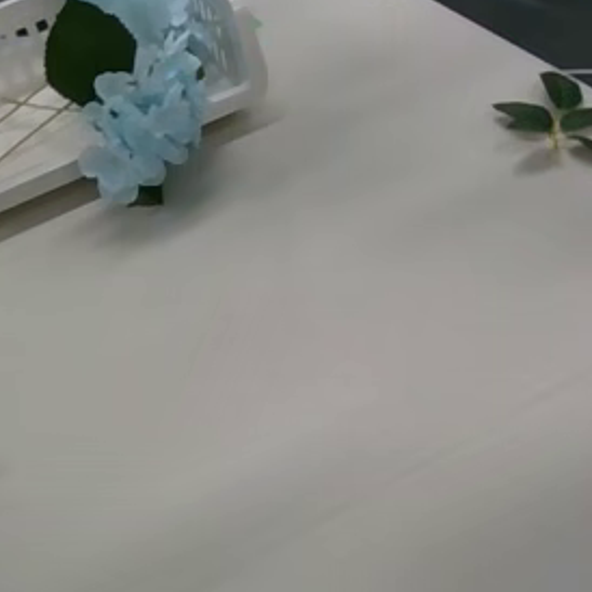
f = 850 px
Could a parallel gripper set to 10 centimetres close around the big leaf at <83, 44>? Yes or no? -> Yes.
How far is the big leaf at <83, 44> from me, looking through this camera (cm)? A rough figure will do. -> Looks like 76 centimetres.
